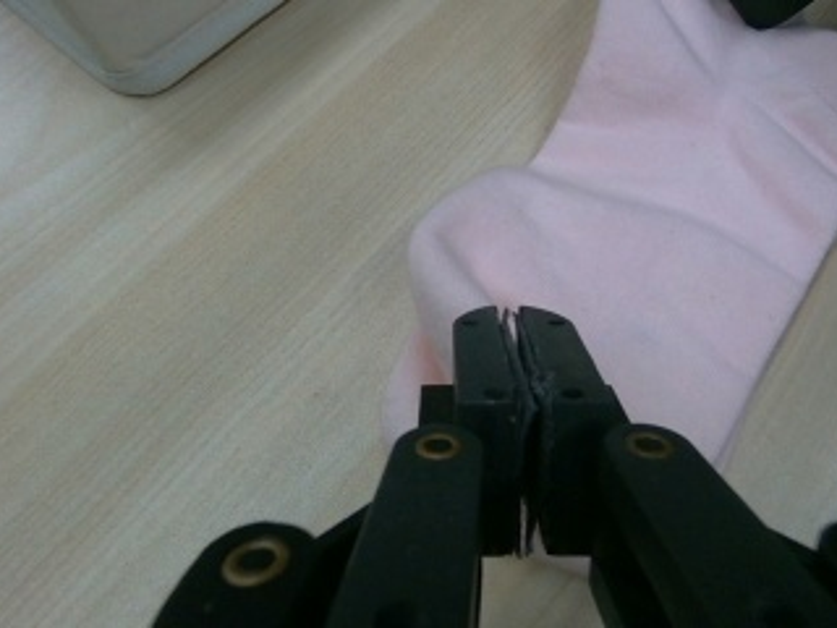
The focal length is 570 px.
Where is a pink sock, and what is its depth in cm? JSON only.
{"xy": [660, 228], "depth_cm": 14.7}
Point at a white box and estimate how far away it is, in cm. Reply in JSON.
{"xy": [137, 43], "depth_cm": 16.4}
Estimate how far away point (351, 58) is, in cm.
18.5
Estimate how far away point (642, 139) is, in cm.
16.6
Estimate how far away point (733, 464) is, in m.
0.14
